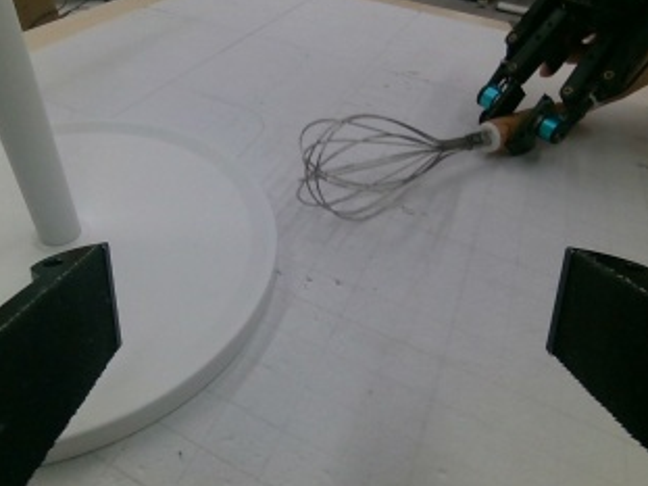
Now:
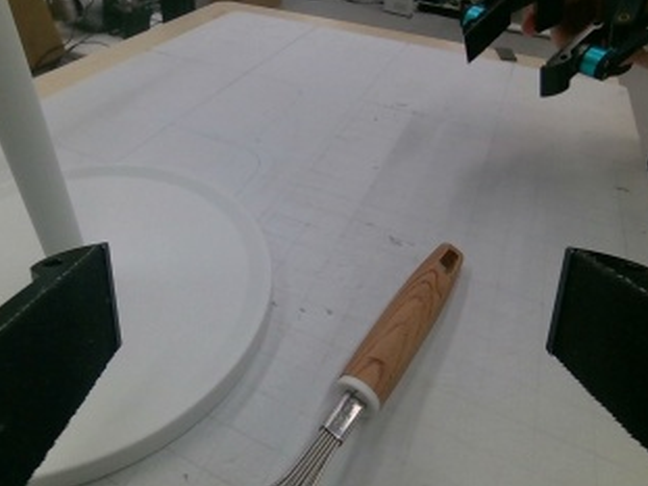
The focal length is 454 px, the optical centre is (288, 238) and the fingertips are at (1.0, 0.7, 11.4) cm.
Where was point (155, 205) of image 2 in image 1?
[151, 164]
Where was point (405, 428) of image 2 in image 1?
[417, 408]
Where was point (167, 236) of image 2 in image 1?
[164, 197]
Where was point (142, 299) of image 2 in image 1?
[136, 262]
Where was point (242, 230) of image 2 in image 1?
[245, 193]
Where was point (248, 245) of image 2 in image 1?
[252, 209]
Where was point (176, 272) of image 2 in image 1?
[173, 235]
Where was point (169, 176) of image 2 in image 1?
[167, 134]
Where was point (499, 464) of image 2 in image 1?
[520, 448]
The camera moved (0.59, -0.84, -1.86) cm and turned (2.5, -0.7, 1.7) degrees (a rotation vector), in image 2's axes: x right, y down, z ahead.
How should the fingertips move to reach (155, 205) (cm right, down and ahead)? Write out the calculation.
Same point in image 1: (151, 164)
Lens distortion: small
Without the rotation = (151, 164) rotated by (-2.5, 0.7, -1.7) degrees = (156, 188)
Disparity in y = 188 − 205 = -17 px
Pixels from centre = 188 − 238 = -50 px
Depth = (focal length × move down − pixels from centre × move ahead) ÷ disparity = (454 × (-0.84) − (-50) × (-1.86)) ÷ (-17) = (-381.36 − 93) ÷ (-17) = -474.36 ÷ (-17) = 27.9 cm
Right of the camera = (x − centre x) × depth ÷ focal length = (155 − 288) × 27.9 ÷ 454 = -8.2 cm
Down from the camera = (y − centre y) × depth ÷ focal length = (205 − 238) × 27.9 ÷ 454 = -2.0 cm
Offset = (right, down, depth) − fingertips = (-8.2, -2.0, 27.9) − (1.0, 0.7, 11.4) = (-9.2, -2.7, 16.5) cm
Would the fingertips close on that exact spot? no
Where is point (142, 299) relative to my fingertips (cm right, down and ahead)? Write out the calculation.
Same point in image 1: (136, 262)
Lens distortion: small
Without the rotation = (136, 262) rotated by (-2.5, 0.7, -1.7) degrees = (143, 286)
Disparity in y = 286 − 299 = -13 px
Pixels from centre = 286 − 238 = 48 px
Depth = (focal length × move down − pixels from centre × move ahead) ÷ disparity = (454 × (-0.84) − 48 × (-1.86)) ÷ (-13) = (-381.36 − (-89.28)) ÷ (-13) = -292.08 ÷ (-13) = 22.5 cm
Right of the camera = (x − centre x) × depth ÷ focal length = (142 − 288) × 22.5 ÷ 454 = -7.2 cm
Down from the camera = (y − centre y) × depth ÷ focal length = (299 − 238) × 22.5 ÷ 454 = 3.0 cm
Offset = (right, down, depth) − fingertips = (-7.2, 3.0, 22.5) − (1.0, 0.7, 11.4) = (-8.2, 2.3, 11.1) cm
Would the fingertips close on that exact spot? no
